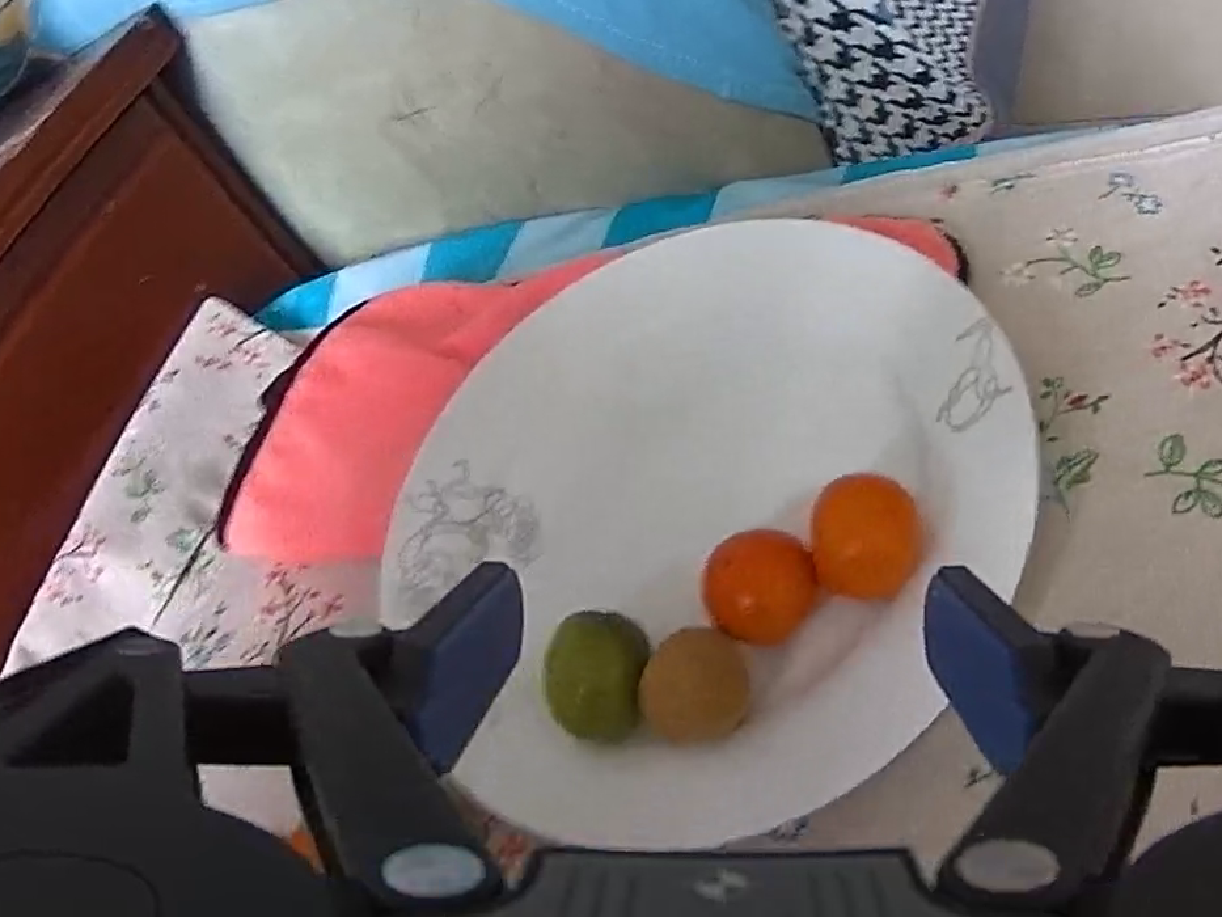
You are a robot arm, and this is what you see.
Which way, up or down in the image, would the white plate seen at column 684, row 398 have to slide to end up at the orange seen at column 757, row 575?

down

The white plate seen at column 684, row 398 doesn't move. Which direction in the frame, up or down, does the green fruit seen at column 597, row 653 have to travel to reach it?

up

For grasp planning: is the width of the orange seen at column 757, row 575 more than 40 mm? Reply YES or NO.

NO

